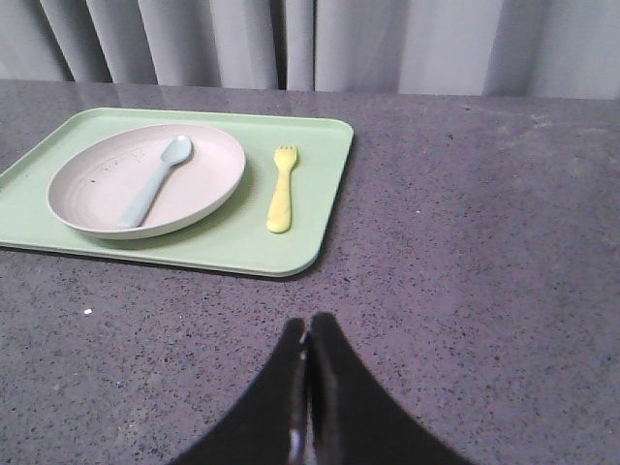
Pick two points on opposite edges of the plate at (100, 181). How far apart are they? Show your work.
Real size ≈ 19.2 cm
Edge pixels: (49, 206), (244, 158)
Size in the image = √((244 − 49)² + (206 − 158)²) = 201 px
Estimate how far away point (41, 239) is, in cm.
45.8
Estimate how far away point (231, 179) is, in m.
0.500
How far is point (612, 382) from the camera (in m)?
0.310
